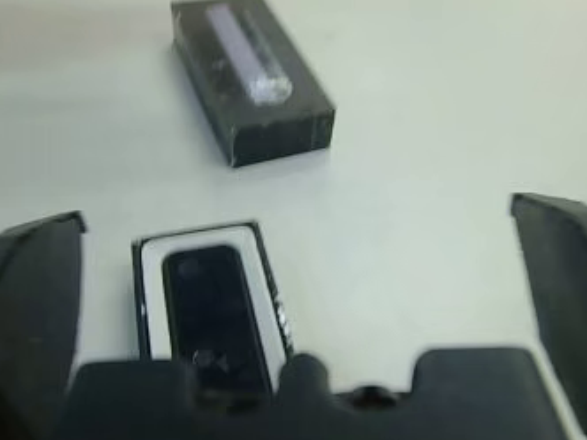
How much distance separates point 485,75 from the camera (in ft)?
1.06

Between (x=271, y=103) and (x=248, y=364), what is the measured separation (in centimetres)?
13.1

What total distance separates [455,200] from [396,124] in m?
0.06

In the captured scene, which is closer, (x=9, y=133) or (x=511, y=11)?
(x=9, y=133)

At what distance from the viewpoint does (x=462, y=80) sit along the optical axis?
317mm

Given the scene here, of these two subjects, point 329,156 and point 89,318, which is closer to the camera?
point 89,318

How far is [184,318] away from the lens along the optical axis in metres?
0.18

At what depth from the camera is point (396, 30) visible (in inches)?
13.62

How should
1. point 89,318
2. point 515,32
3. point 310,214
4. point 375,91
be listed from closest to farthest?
point 89,318 < point 310,214 < point 375,91 < point 515,32

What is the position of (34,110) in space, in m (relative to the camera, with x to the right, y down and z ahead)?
(-0.129, -0.054, 0.269)

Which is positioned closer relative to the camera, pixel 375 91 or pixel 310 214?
pixel 310 214

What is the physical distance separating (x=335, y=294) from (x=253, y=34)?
15.5 cm

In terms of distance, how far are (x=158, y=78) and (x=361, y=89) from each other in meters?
0.11

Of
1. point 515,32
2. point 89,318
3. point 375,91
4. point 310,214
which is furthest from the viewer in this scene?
point 515,32

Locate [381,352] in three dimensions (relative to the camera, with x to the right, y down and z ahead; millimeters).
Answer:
(34, 51, 198)

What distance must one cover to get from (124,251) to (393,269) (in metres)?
0.11

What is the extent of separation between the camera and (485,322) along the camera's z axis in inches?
8.27

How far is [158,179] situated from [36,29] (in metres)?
0.14

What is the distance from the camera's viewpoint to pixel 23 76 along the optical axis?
0.935 feet

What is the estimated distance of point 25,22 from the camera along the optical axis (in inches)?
12.44

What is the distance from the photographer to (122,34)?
31.7 centimetres

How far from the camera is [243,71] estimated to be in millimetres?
266

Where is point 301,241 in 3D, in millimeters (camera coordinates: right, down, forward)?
(4, 9, 229)
